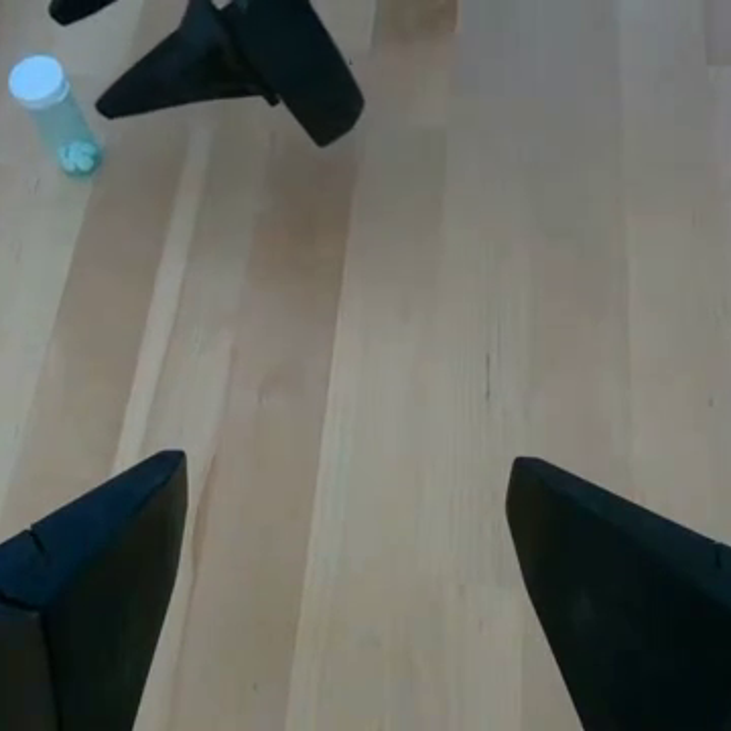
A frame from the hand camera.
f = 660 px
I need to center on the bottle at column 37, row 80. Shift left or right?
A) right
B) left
B) left
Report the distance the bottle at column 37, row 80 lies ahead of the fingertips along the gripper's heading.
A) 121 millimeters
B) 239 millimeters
B) 239 millimeters
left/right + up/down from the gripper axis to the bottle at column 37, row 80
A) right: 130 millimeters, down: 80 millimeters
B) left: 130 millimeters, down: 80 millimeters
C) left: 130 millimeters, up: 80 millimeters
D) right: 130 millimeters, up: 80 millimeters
C) left: 130 millimeters, up: 80 millimeters
